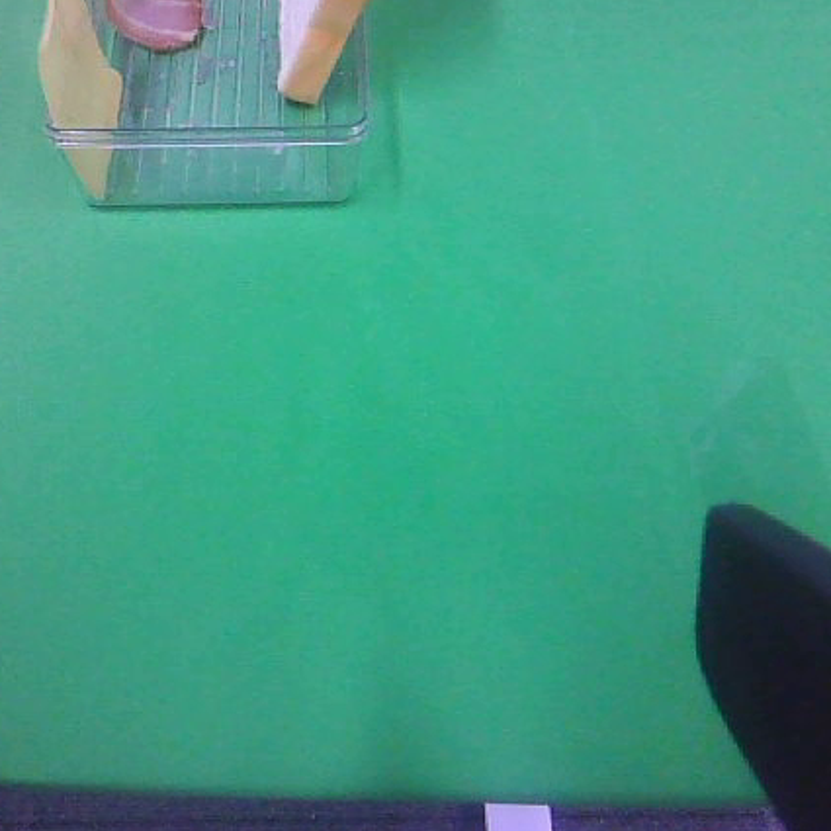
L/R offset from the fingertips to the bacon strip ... left by 7.5 centimeters
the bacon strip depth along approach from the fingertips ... 42.7 centimeters
